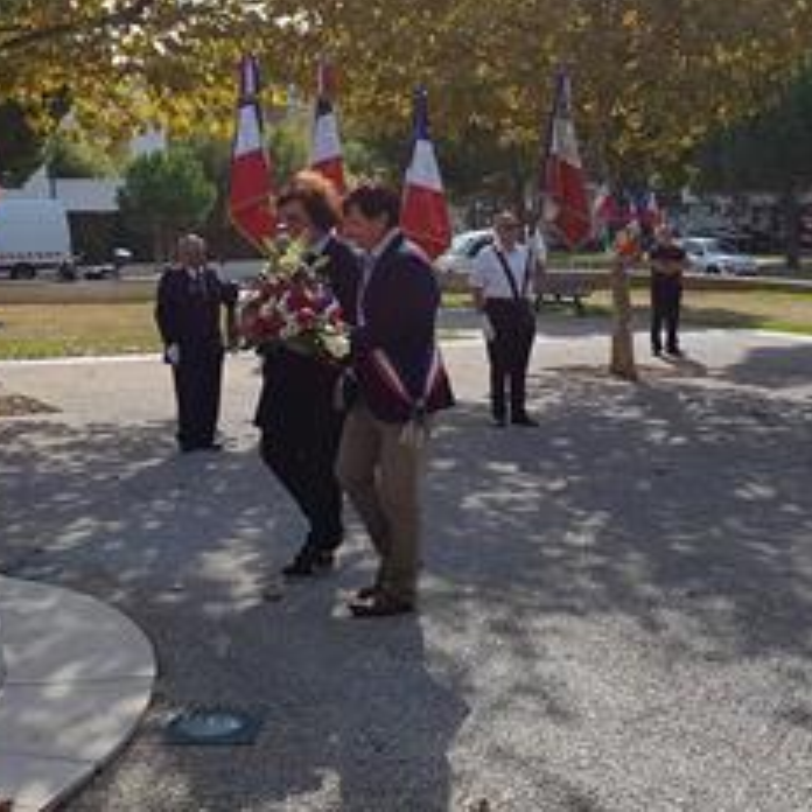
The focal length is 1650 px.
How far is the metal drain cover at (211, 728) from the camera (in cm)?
575.4
